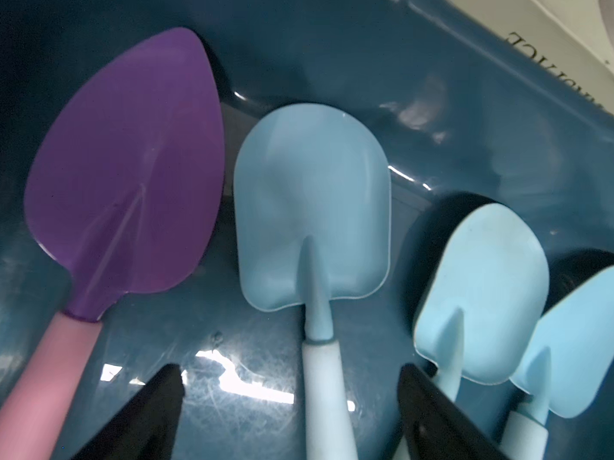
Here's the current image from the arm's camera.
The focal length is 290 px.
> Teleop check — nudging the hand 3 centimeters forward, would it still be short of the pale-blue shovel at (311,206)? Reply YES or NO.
YES
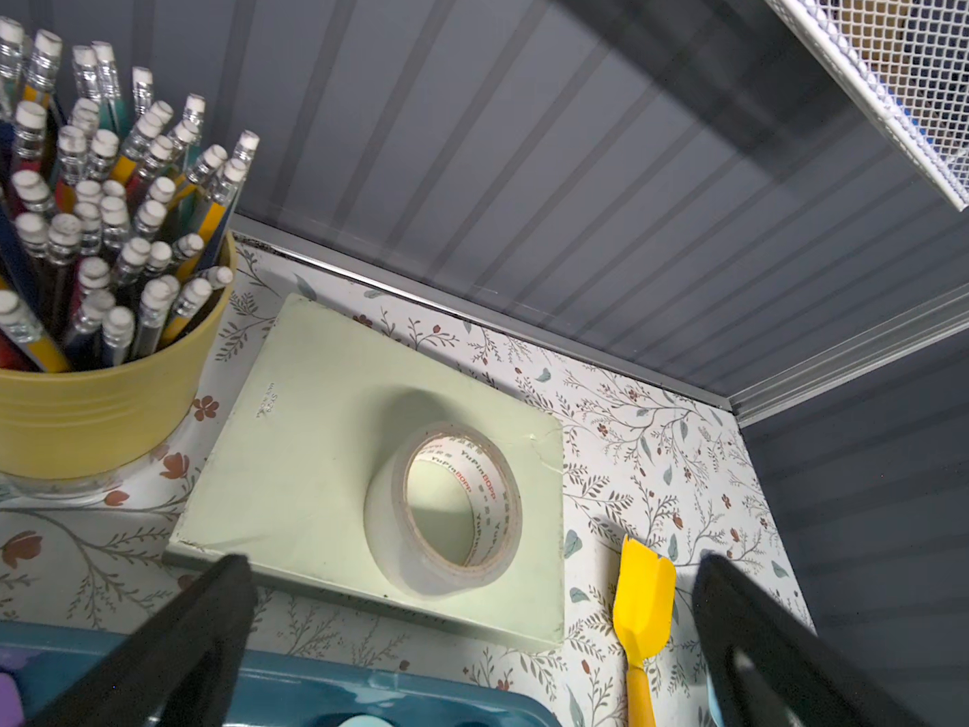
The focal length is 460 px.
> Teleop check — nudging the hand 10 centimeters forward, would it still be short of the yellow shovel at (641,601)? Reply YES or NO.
YES
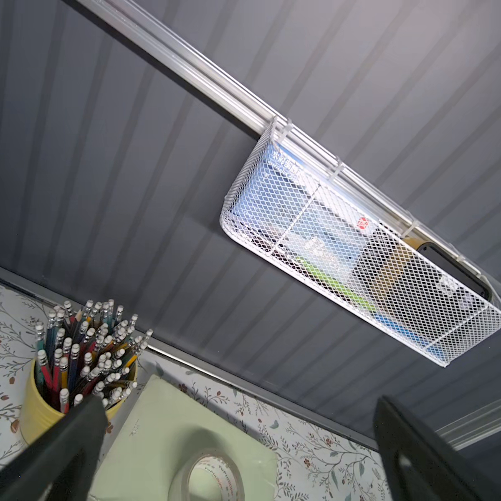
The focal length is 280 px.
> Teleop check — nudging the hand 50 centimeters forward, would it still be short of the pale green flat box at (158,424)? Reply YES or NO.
NO
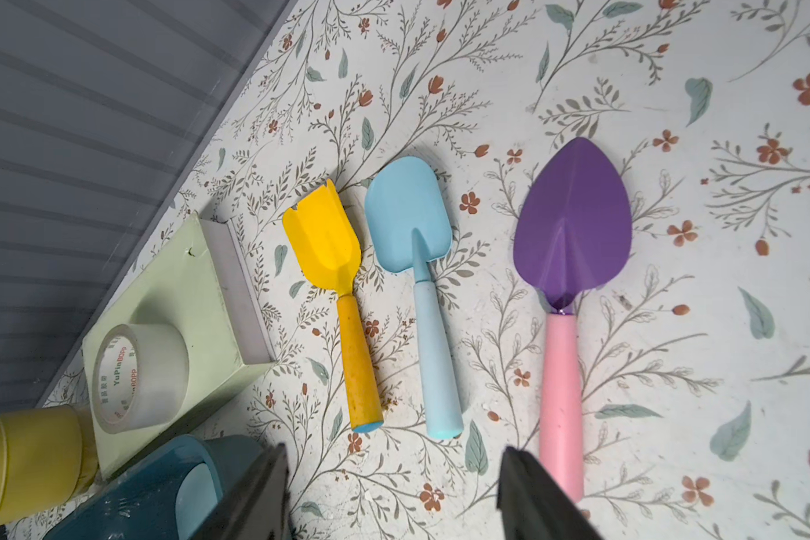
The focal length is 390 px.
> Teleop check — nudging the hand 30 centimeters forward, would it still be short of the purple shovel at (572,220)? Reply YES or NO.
NO
